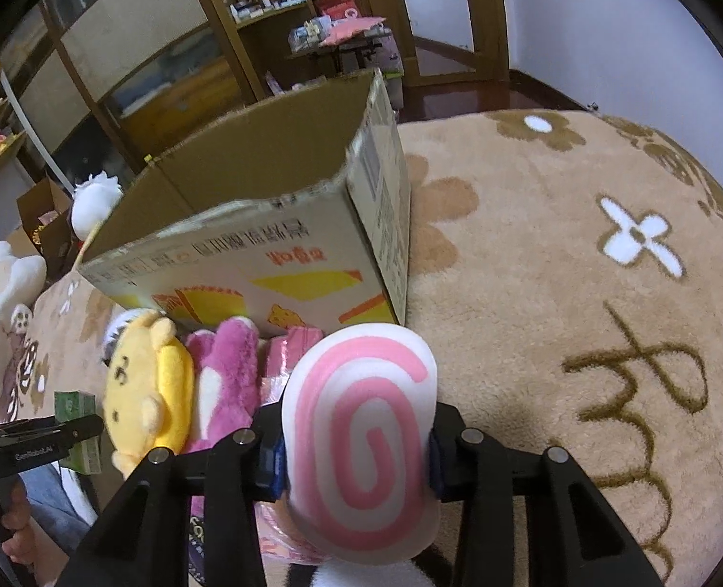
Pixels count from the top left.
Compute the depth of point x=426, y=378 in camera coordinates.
3.3 inches
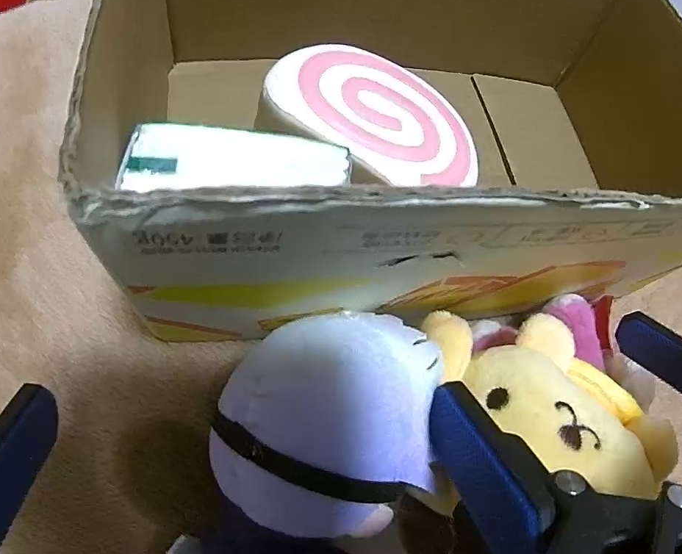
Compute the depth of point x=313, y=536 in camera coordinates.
4.0 inches
